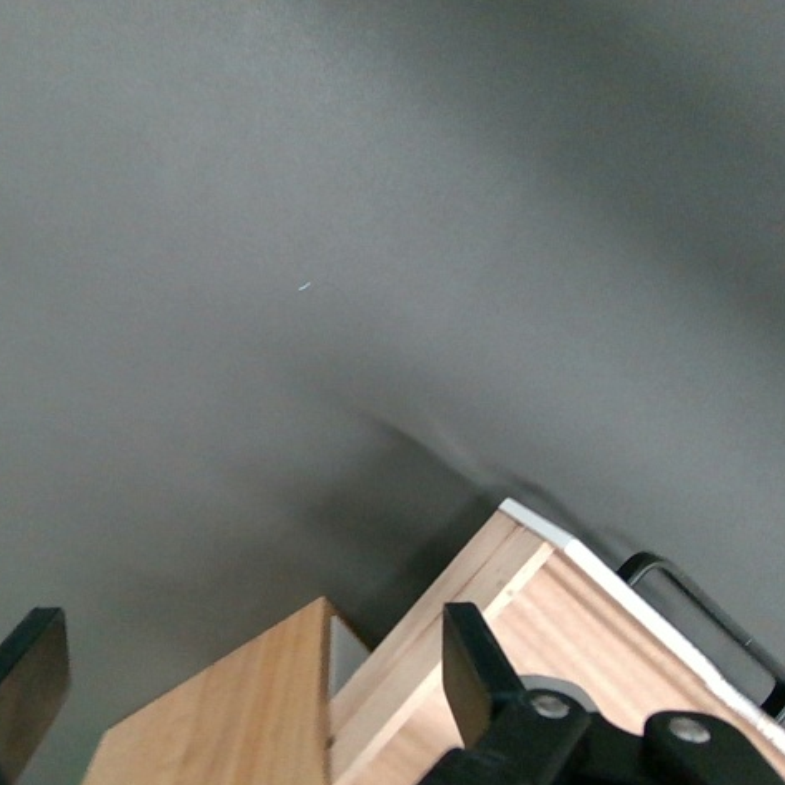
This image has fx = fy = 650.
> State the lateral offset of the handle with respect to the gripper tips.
Right: 10.9 inches
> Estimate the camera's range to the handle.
~19.5 inches
